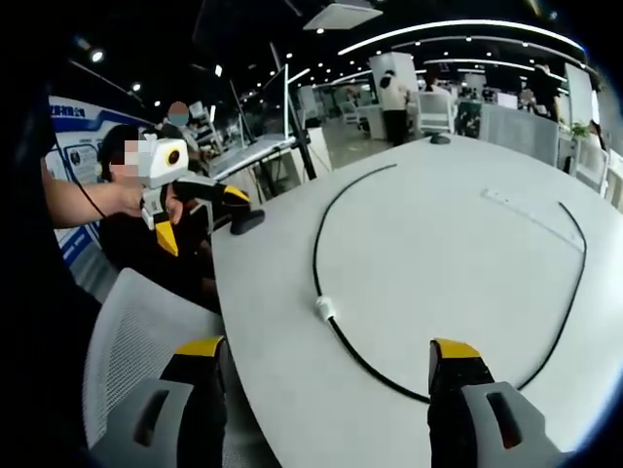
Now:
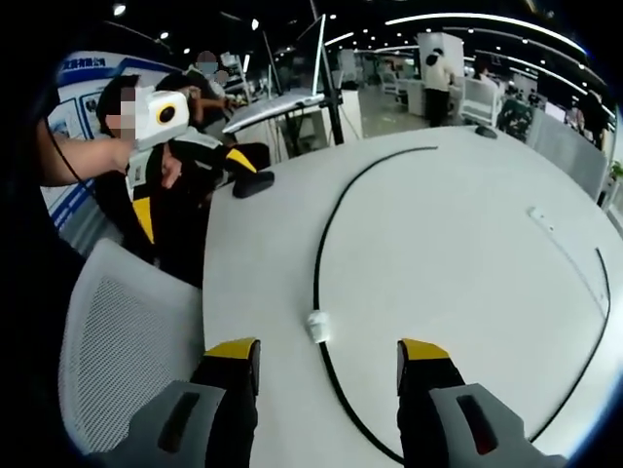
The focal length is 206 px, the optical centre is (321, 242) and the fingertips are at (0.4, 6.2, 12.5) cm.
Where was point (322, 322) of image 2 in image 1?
[327, 303]
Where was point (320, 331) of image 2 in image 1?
[327, 310]
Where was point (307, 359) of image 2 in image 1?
[319, 333]
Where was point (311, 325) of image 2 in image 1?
[318, 307]
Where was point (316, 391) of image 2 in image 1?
[332, 354]
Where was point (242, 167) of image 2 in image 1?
[241, 199]
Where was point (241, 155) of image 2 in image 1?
[237, 190]
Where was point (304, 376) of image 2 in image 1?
[321, 347]
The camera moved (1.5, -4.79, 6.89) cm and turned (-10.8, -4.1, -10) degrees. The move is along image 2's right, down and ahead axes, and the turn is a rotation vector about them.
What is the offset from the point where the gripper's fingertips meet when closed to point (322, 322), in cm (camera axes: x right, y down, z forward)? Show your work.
Match in image 1: (327, 303)
Lens distortion: small
With the camera's turn undone = (327, 303) rotated by (10.8, 4.1, 10) degrees = (334, 264)
Parallax in y = 264 − 322 = -58 px
Pixels from centre = 264 − 242 = 22 px
Depth = (focal length × move down − pixels from centre × move ahead) / parallax = (206 × (-4.79) − 22 × 6.89) / (-58) = (-986.74 − 151.58) / (-58) = -1138.32 / (-58) = 19.6 cm
Right of the camera ≈ 0.1 cm
Down from the camera ≈ 8.0 cm
Offset = (right, down, depth) − fingertips = (0.1, 8.0, 19.6) − (0.4, 6.2, 12.5) = (-0.3, 1.8, 7.1) cm
Would the fingertips close on that exact spot? no
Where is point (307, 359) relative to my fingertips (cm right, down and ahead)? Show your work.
Match in image 1: (319, 333)
Lens distortion: too large to triangulate
Depth by eye ≈ 17.8 cm
Right of the camera ≈ -1.4 cm
Down from the camera ≈ 11.4 cm
Offset = (right, down, depth) − fingertips = (-1.4, 11.4, 17.8) − (0.4, 6.2, 12.5) = (-1.8, 5.2, 5.3) cm
Would the fingertips close on that exact spot? no
